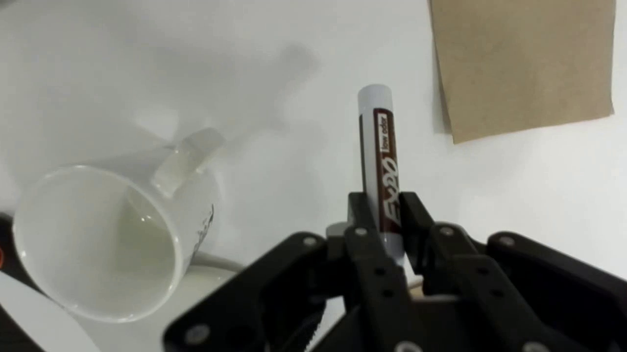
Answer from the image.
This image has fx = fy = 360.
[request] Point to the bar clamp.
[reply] I don't see a bar clamp.
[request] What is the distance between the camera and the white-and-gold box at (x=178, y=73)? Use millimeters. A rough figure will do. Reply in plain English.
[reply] I can't spot any white-and-gold box.
[request] Point to a white mug.
[reply] (x=98, y=239)
[request] Check whether the camera can see a white marker.
[reply] Yes.
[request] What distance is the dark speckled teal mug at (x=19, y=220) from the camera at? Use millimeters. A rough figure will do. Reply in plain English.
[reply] I can't answer that: there isn't a dark speckled teal mug in the photo.
[request] How far does pixel (x=123, y=162) lie from the point of view of this shot? Use millimeters. A rough figure will do. Reply in plain English.
[reply] That's 206 mm.
